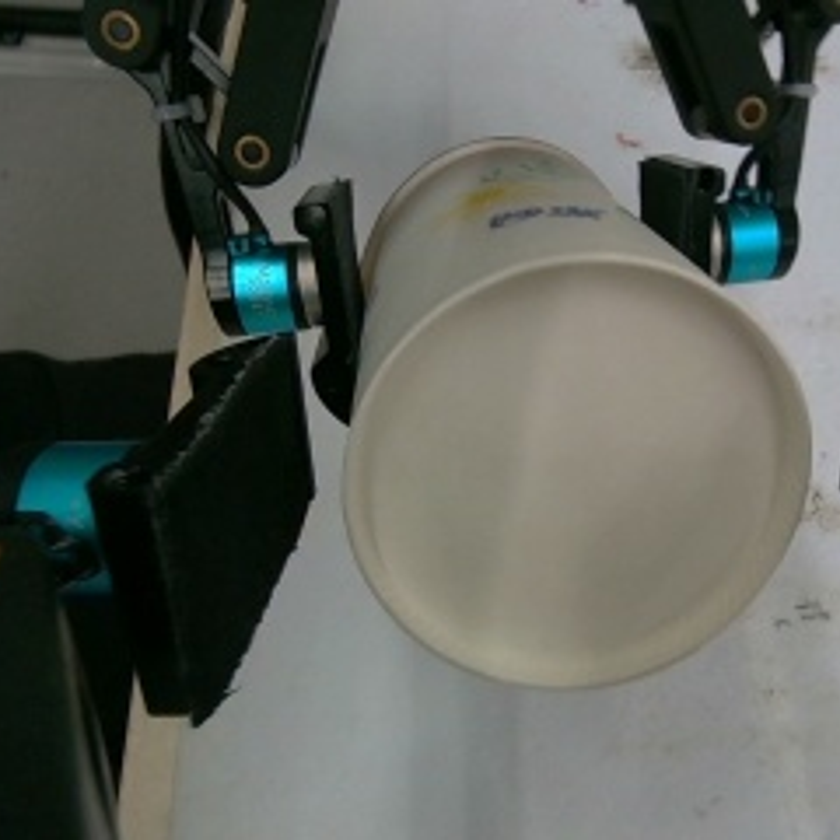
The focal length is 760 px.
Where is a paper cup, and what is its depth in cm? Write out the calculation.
Position in the image: (575, 467)
Opposite edges: (386, 606), (690, 266)
Apparent size = √((690 − 386)² + (606 − 266)²) = 456 px
Actual size ≈ 5.1 cm
Depth = focal length × actual size / apparent size = 760 × 5.1 / 456 = 8.5 cm
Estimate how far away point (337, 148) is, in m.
0.283
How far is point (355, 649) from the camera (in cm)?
19.0
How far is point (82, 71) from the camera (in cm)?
123.8
